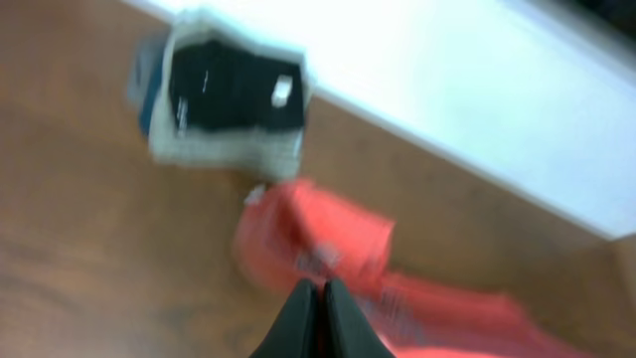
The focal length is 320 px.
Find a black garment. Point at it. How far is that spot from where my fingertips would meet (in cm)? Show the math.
Where the fingertips would meet: at (317, 293), depth ≈ 9.5 cm
Black garment: at (224, 79), depth ≈ 53.5 cm
Forward = object depth − fingertip depth = 53.5 − 9.5 = 44.0 cm
Right of the fingertips ≈ -15.9 cm
Down from the fingertips ≈ -20.1 cm
Straight-line distance = √(forward² + right² + down²) = √(44.0² + (-15.9)² + (-20.1)²) = 50.9 cm
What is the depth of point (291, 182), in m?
0.612
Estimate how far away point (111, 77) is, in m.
0.589
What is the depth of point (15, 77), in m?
0.522
